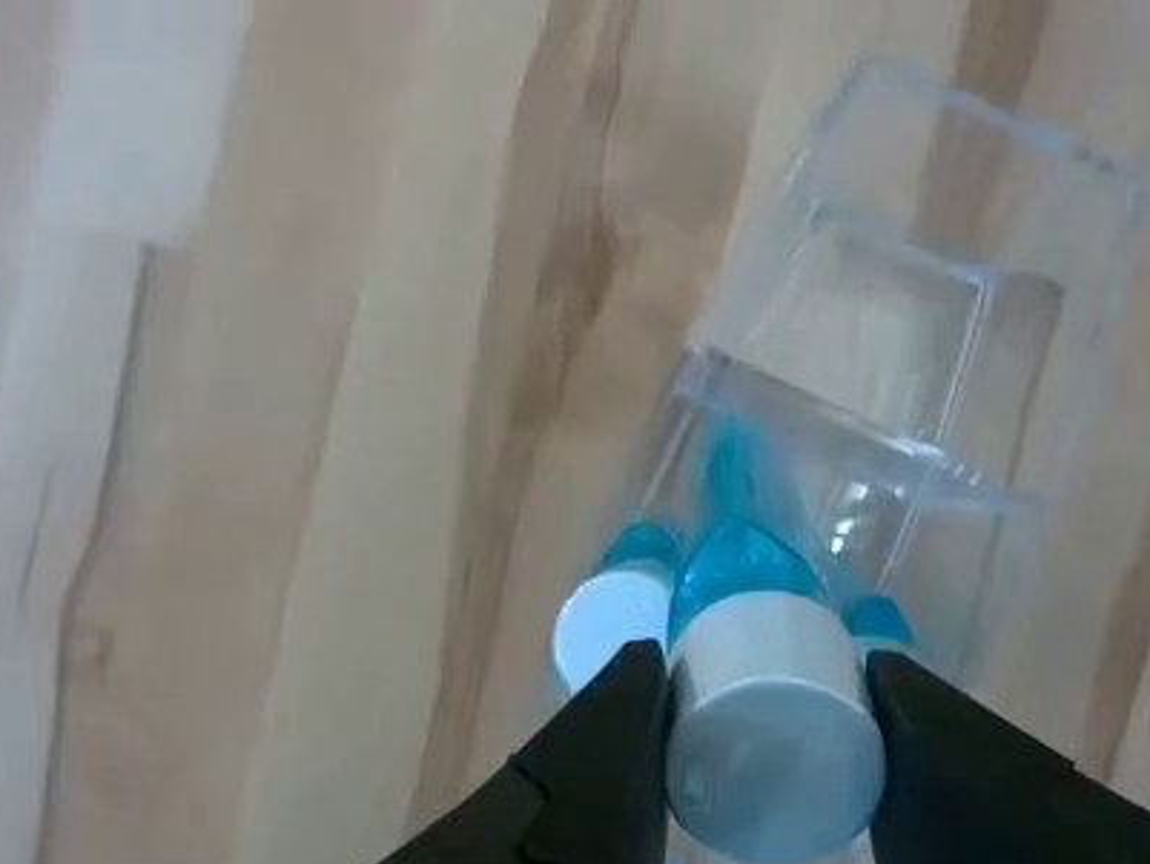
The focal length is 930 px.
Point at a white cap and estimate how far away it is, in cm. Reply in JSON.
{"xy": [772, 742], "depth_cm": 8.8}
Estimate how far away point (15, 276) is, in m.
0.286
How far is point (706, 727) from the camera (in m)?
0.088
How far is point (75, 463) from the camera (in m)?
0.282
